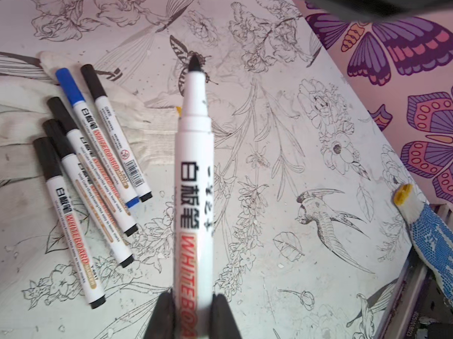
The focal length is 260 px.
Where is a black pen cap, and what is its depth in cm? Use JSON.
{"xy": [57, 107], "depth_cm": 23.3}
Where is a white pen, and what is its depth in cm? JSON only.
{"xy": [194, 137], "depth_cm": 8.0}
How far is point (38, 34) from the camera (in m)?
0.268
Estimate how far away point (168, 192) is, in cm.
27.3
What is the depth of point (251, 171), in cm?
33.4
